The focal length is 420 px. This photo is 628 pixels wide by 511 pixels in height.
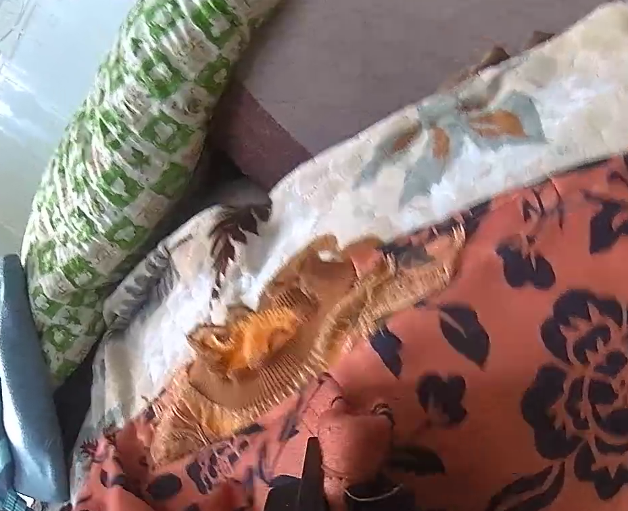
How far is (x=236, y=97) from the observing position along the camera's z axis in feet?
1.337

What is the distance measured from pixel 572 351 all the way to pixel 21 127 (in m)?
1.053

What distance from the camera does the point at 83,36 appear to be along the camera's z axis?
2.042ft

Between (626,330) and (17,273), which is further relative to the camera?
(17,273)

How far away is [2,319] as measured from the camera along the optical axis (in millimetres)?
429

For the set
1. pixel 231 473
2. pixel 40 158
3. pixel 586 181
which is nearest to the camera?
pixel 586 181

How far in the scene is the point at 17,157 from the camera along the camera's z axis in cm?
82.0

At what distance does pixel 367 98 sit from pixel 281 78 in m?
0.085

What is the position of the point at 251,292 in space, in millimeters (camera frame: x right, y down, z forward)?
(-52, 30, 341)

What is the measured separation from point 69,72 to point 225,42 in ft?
1.852

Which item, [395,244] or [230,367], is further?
[230,367]

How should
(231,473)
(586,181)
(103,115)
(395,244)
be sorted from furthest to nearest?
(103,115) > (395,244) > (231,473) > (586,181)

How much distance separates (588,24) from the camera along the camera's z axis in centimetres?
22.6

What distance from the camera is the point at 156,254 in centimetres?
43.1

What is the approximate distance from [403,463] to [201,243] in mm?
293

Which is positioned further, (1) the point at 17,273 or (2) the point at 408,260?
(1) the point at 17,273

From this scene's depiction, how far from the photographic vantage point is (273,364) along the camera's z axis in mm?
238

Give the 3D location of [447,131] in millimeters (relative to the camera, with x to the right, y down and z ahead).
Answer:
(95, -94, 289)

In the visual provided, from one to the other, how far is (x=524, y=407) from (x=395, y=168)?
0.214 meters

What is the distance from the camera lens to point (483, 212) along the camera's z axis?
0.201 metres

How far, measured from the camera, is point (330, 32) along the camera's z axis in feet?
1.156

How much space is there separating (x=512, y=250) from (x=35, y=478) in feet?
1.991

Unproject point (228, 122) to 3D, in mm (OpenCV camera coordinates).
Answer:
(-92, -146, 430)
